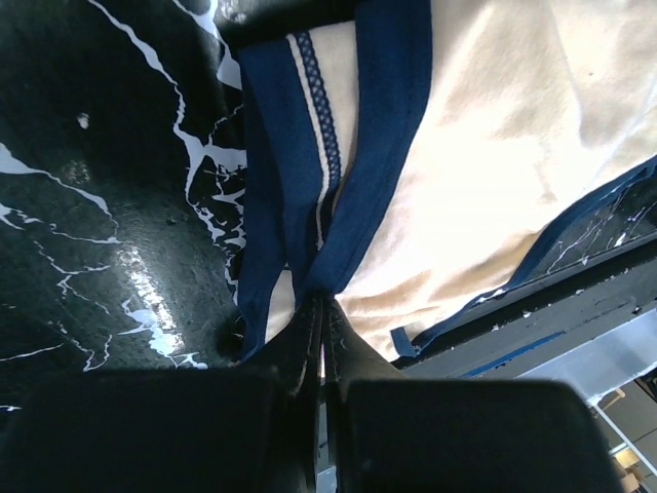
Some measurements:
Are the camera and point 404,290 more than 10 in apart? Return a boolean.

False

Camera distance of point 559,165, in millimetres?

159 mm.

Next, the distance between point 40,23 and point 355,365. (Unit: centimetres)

8.5 cm.

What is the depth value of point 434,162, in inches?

5.1 in.

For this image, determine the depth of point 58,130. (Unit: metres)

0.083 m.

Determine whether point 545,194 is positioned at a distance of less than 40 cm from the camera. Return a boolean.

True

